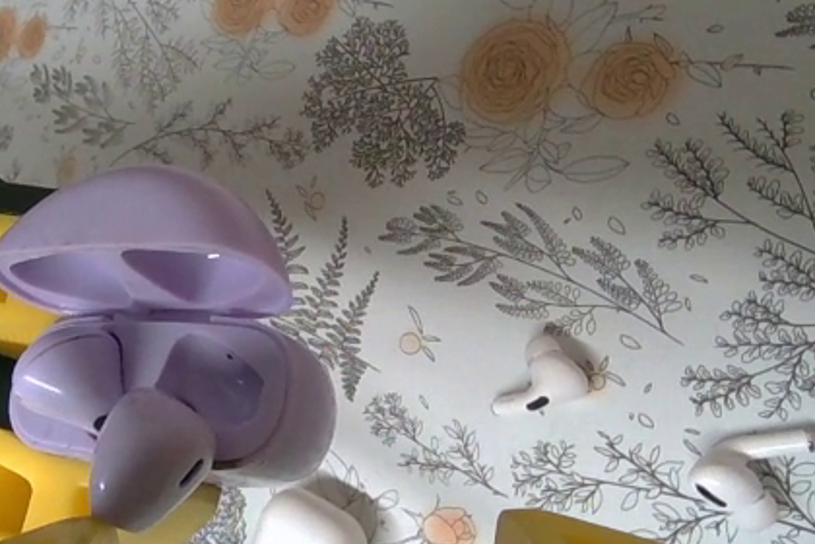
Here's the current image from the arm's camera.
(1) If the earbud near column 557, row 383 swapped spots with whatever lies at the centre of the frame, would the centre item head right or left?
Solution: right
(2) Going by the picture, should the earbud near column 557, row 383 be shifted left or right to make it less off-centre?
Solution: left
